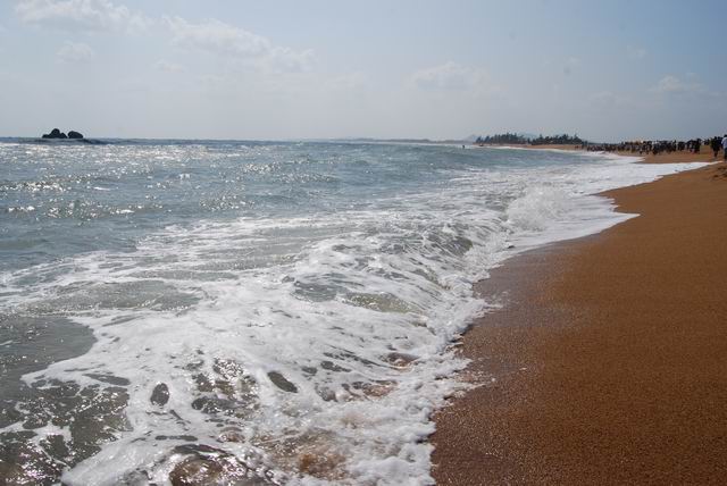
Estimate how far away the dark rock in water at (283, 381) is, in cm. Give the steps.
Edges: (268, 372), (294, 393)
Real size ~ 21.9 cm
Size in pixels = sqrt((294 - 268)**2 + (393 - 372)**2) = 33 px
Focal length ~ 530 px
Distance from the camera = focal length * real size / size in pixels = 530 * 21.9 / 33 = 351.7 cm
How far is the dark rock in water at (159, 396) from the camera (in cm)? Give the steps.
Edges: (160, 382), (160, 406)
Real size ~ 15.2 cm
Size in pixels = 406 - 382 = 24 px
Distance from the camera = focal length * real size / size in pixels = 530 * 15.2 / 24 = 335.7 cm
